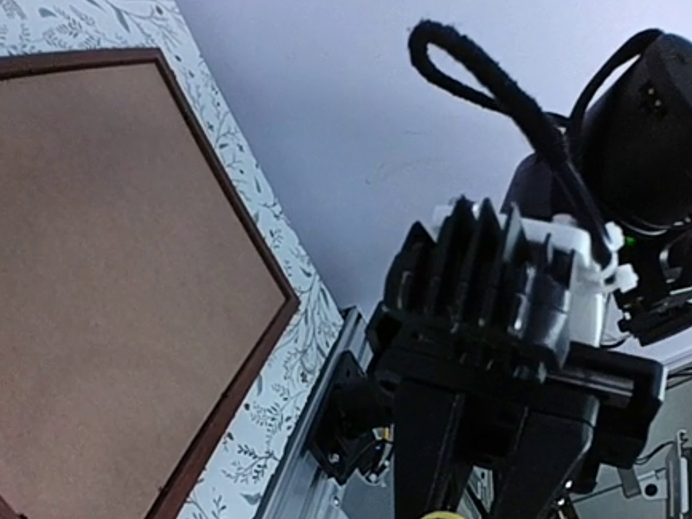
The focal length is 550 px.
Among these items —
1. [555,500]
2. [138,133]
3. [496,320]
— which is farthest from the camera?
[138,133]

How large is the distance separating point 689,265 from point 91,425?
350 mm

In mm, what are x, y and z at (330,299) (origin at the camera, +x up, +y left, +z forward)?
(-55, 22, 749)

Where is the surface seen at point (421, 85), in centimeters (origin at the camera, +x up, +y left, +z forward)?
(22.9, -9.5, 68.6)

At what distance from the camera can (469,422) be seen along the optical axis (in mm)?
164

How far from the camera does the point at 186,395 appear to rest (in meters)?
0.40

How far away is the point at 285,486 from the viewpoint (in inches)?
18.55

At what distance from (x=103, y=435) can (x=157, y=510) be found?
2.34 inches

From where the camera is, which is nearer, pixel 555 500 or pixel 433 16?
pixel 555 500

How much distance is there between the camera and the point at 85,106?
41.9 centimetres

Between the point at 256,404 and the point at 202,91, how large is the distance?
38.6 centimetres

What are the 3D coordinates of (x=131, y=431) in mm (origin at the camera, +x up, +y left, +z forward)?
(-113, 145, 334)

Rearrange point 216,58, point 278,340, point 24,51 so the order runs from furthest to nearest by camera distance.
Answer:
1. point 216,58
2. point 278,340
3. point 24,51

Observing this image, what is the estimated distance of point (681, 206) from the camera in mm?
165

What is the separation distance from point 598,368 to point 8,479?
0.933 ft

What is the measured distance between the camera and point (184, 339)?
0.43 meters

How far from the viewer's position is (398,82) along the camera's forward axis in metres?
0.69

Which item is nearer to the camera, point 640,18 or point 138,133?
point 138,133

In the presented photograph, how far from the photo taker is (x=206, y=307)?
0.47 meters

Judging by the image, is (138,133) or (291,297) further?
(291,297)

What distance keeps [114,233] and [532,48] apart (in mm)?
545

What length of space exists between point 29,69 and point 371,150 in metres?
0.46

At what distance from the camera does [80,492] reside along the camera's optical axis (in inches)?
10.83
